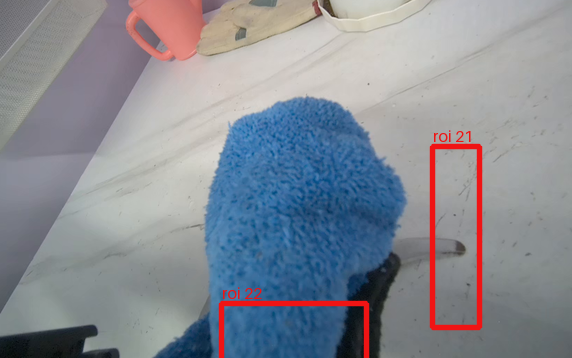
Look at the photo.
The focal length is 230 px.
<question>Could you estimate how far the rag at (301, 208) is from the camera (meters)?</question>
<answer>0.063 m</answer>
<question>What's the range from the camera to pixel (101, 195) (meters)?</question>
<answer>0.399 m</answer>
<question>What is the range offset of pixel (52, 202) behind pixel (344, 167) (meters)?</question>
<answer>0.386 m</answer>
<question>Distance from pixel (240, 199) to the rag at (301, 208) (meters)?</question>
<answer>0.018 m</answer>
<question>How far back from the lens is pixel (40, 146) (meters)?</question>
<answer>0.434 m</answer>
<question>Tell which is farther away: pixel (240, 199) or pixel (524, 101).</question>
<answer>Pixel (524, 101)</answer>
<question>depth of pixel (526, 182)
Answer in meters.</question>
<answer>0.181 m</answer>
